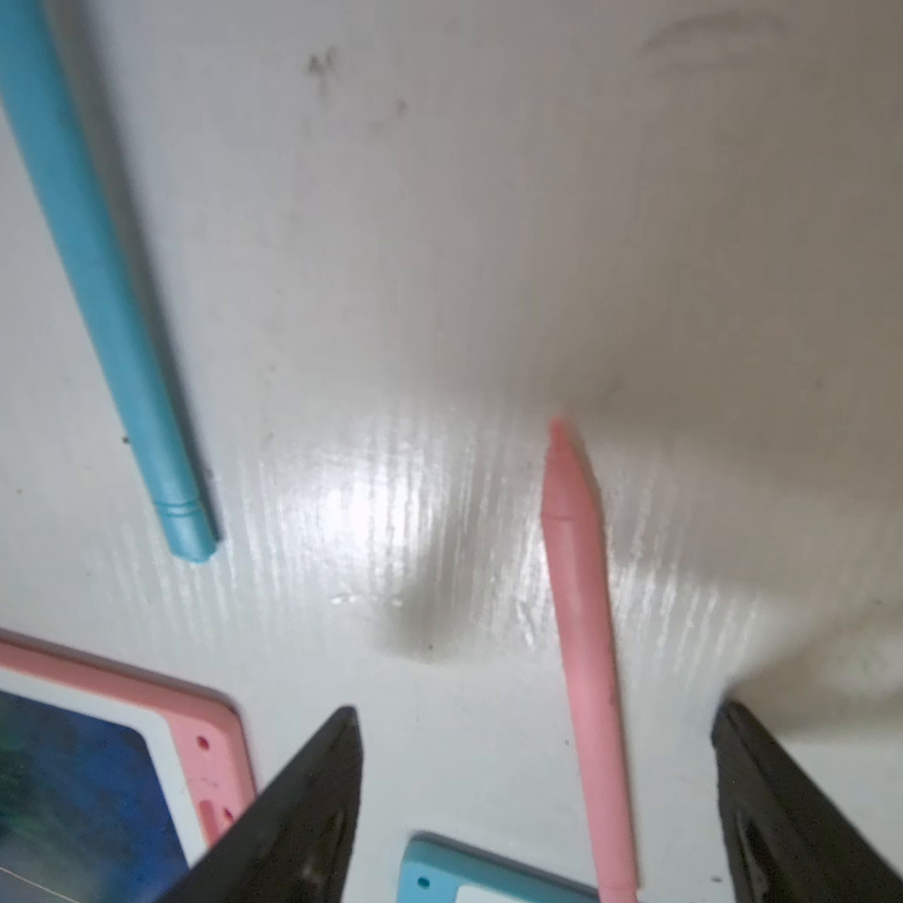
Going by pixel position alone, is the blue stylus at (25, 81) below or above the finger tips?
above
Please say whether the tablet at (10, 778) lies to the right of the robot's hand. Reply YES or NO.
NO
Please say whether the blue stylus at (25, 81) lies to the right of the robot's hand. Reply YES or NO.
NO
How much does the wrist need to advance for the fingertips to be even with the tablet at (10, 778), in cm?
3.0 centimeters
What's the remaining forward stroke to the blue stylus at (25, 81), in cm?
1.3 centimeters
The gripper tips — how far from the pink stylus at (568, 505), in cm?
4.5 centimeters
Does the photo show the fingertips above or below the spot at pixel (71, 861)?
above
